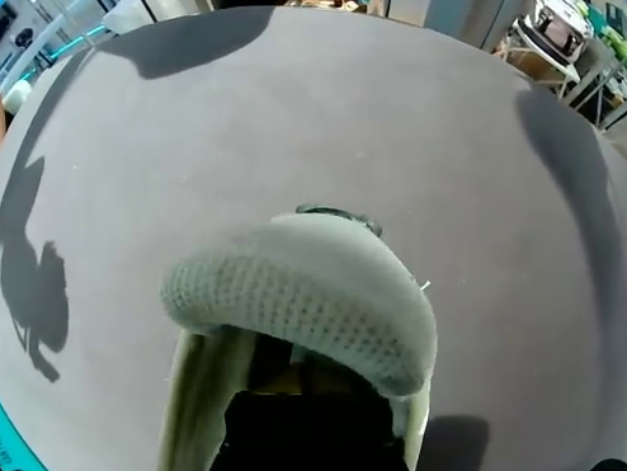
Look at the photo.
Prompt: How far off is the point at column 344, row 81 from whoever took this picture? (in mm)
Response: 184 millimeters.

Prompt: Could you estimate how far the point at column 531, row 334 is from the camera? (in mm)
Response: 129 millimeters.

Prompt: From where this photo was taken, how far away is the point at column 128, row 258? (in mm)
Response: 157 millimeters.

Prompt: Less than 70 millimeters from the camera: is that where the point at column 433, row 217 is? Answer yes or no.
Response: No.

